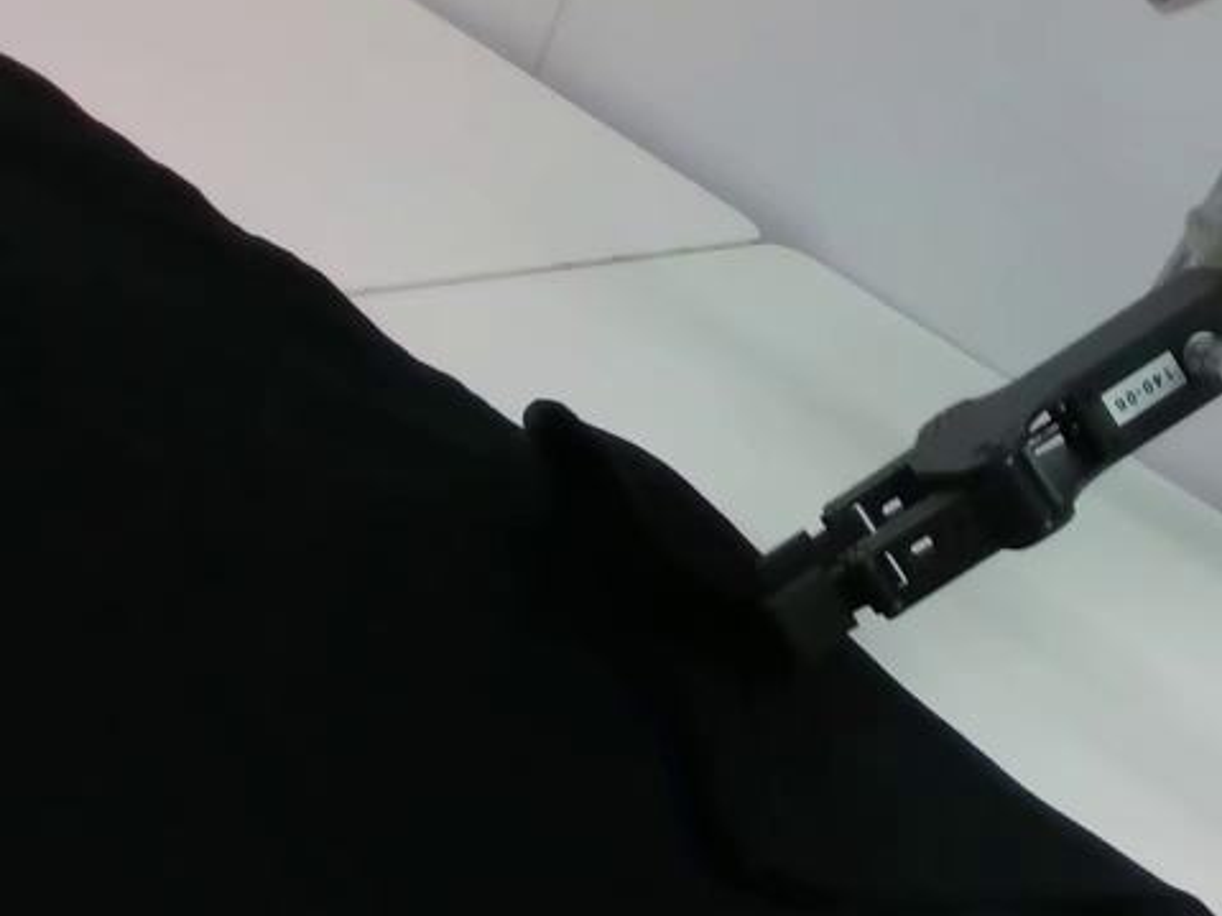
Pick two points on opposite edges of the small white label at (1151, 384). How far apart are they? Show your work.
Actual span ≈ 2.2 cm
Opposite edges: (1111, 411), (1179, 366)
Span in pixels = sqrt((1179 - 1111)^2 + (411 - 366)^2) = 82 px
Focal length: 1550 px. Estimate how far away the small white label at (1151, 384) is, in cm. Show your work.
Distance = focal length * actual span / span in pixels = 1550 * 2.2 / 82 = 41.6 cm
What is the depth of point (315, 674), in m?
0.36
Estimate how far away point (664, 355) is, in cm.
64.8
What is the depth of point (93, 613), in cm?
34.7
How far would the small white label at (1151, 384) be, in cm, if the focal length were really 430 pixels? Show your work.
Distance = focal length * actual span / span in pixels = 430 * 2.2 / 82 = 11.5 cm
